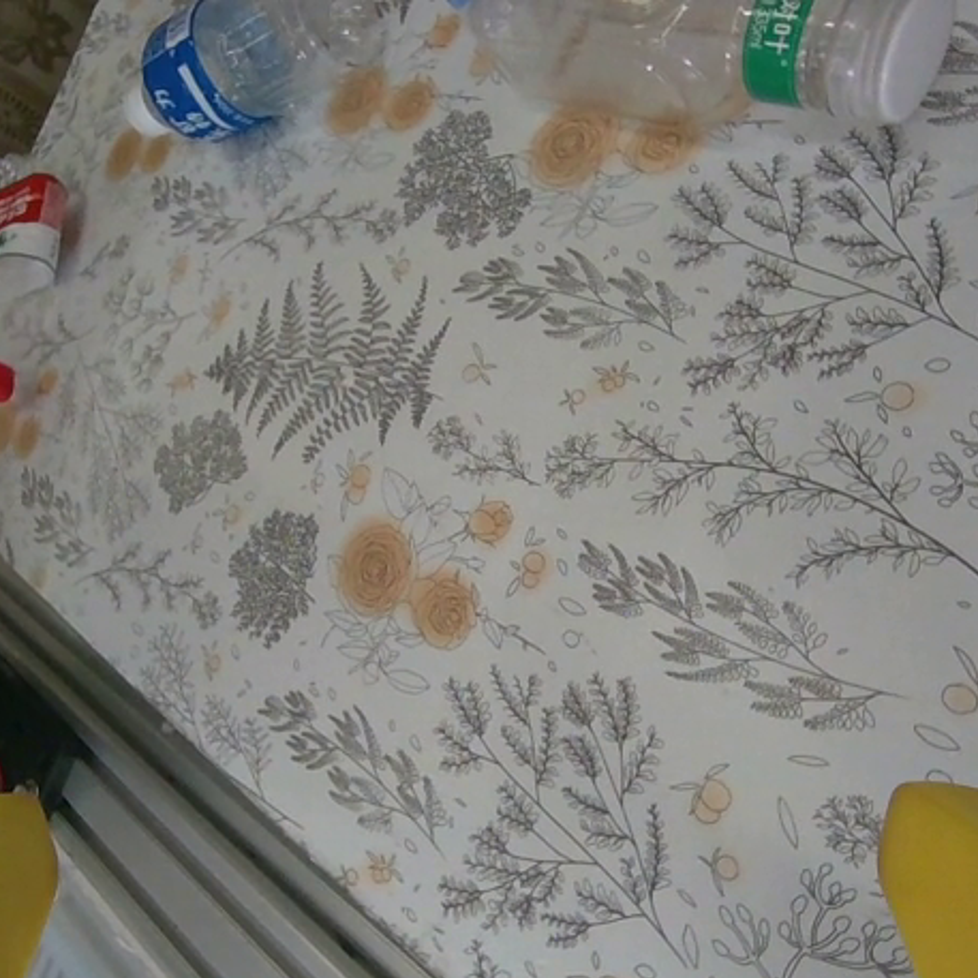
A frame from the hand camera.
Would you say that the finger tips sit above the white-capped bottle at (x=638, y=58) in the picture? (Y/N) N.
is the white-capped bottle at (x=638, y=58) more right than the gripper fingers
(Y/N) Y.
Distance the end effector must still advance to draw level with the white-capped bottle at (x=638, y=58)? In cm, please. 24.6 centimeters.
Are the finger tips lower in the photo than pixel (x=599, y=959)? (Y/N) N.
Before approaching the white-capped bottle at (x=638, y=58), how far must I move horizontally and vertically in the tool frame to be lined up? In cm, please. Right: 6.1 centimeters / up: 9.2 centimeters.
